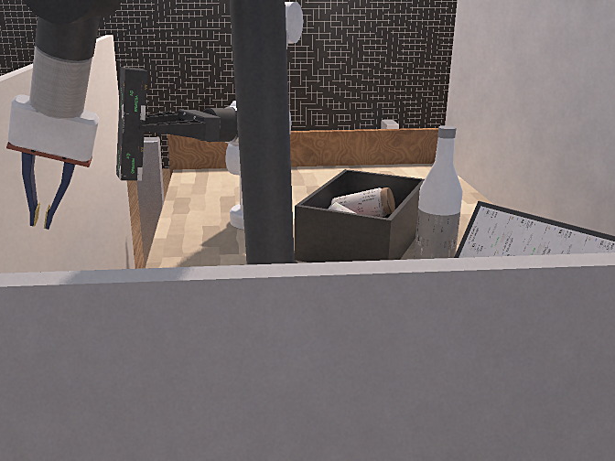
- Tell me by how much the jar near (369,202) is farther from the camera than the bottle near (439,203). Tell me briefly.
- Just about 0.250 metres.
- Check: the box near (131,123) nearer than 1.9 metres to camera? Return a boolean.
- true
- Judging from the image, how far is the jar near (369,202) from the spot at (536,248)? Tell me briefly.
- That's roughly 0.411 metres.
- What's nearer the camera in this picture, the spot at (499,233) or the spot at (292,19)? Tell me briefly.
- That would be the spot at (499,233).
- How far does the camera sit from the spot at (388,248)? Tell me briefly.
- Maybe 1.203 metres.
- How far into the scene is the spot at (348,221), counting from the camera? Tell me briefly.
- It's 1.217 metres away.
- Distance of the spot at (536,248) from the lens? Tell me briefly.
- Its depth is about 1.049 metres.
